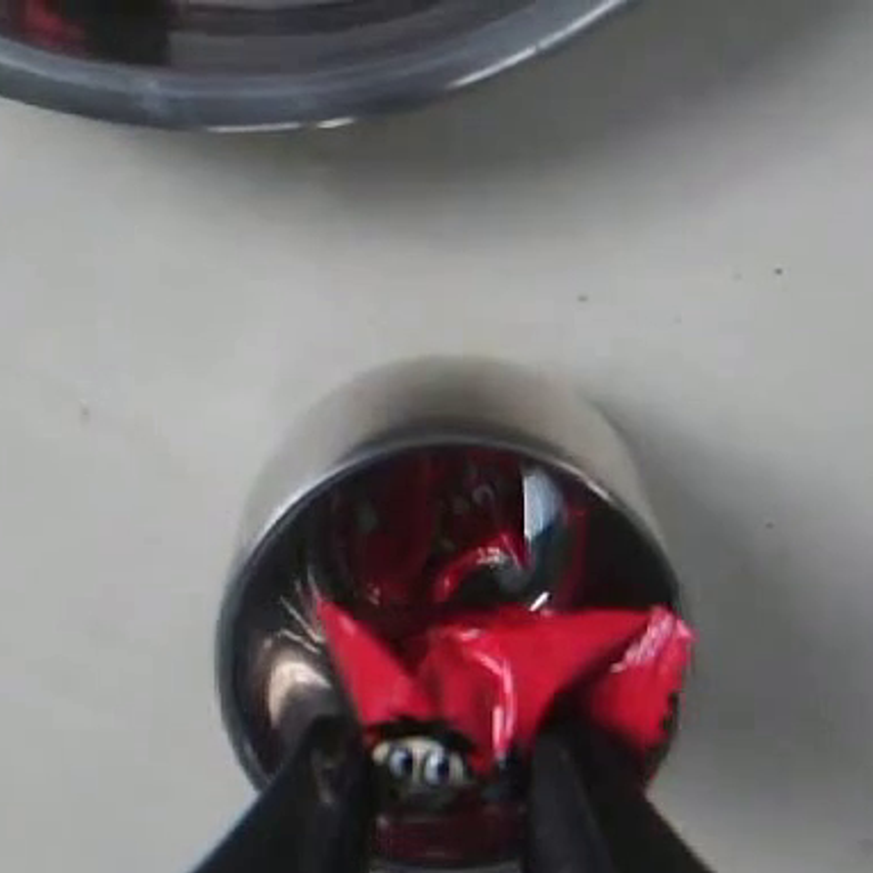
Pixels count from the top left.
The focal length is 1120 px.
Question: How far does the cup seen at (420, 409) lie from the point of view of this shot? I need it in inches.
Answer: 6.2

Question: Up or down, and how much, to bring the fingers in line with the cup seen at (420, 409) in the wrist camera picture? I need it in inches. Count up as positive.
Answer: +1.1

